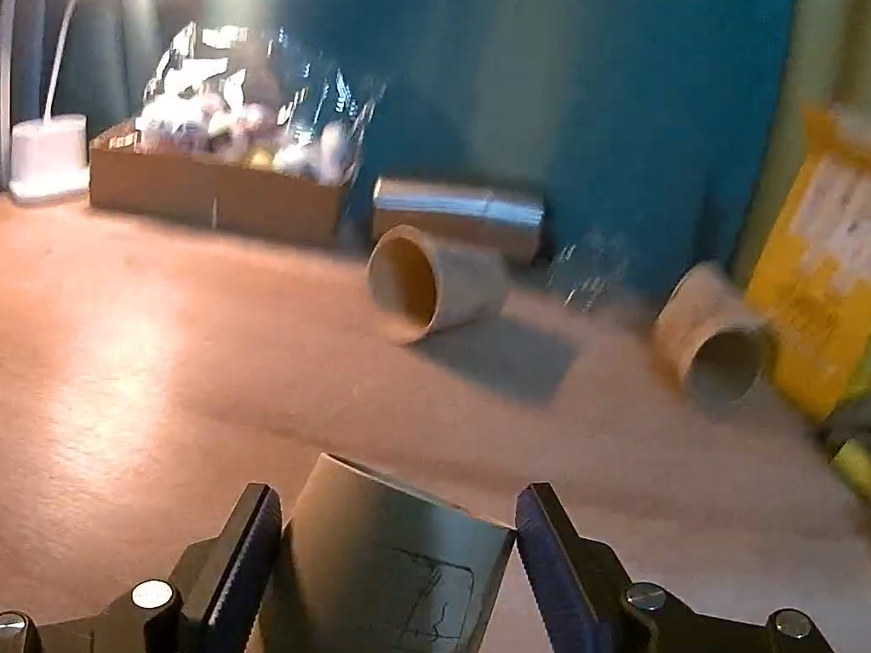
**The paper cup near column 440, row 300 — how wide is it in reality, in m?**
About 0.063 m.

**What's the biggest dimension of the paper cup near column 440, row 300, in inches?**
About 3.8 in.

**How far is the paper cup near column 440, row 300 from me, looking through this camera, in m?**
About 0.320 m.

